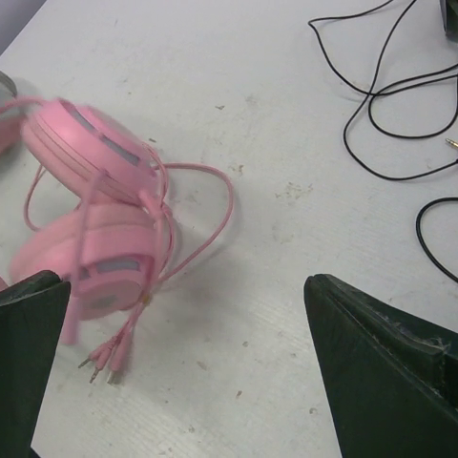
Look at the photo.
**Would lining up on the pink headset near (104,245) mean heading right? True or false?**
false

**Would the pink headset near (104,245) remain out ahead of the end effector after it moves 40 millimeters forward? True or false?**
true

